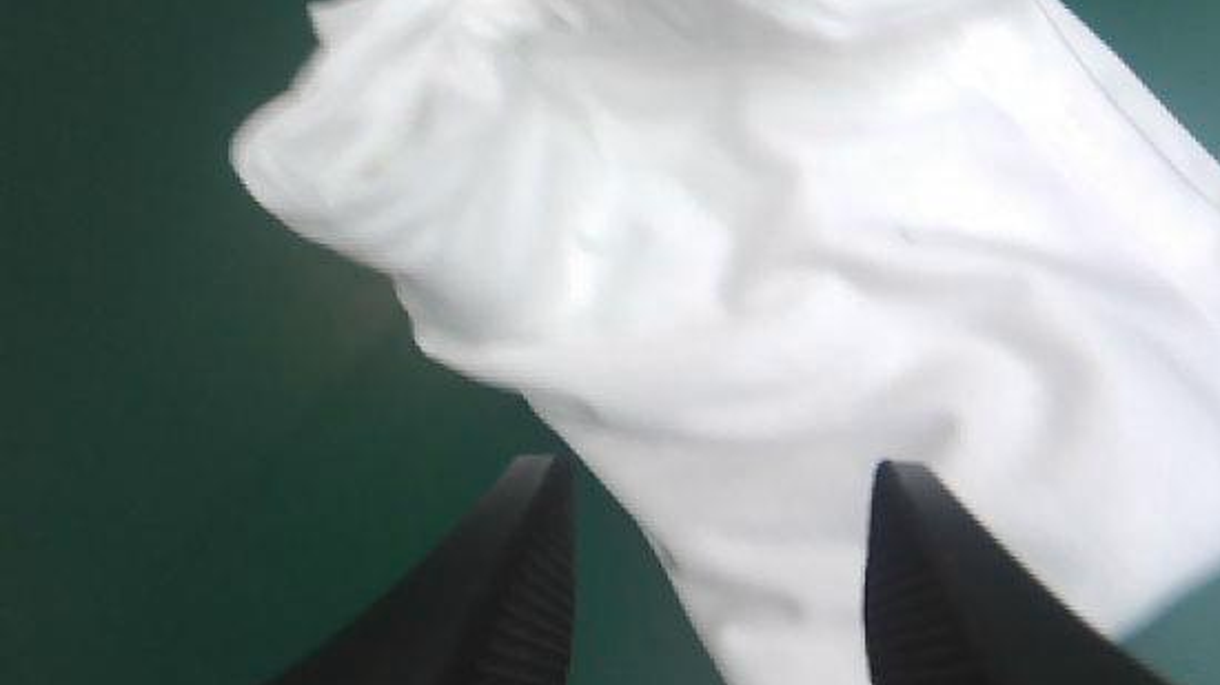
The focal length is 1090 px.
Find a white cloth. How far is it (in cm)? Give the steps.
Location: (717, 145)
Edge pixels: (605, 480), (1068, 12)
Apparent size = √((1068 − 605)² + (480 − 12)²) = 658 px
Real size ≈ 17.8 cm
Distance from the camera = focal length × real size / apparent size = 1090 × 17.8 / 658 = 29.5 cm
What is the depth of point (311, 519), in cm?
32.5
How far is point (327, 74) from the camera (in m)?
0.334
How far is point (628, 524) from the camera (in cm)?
29.9
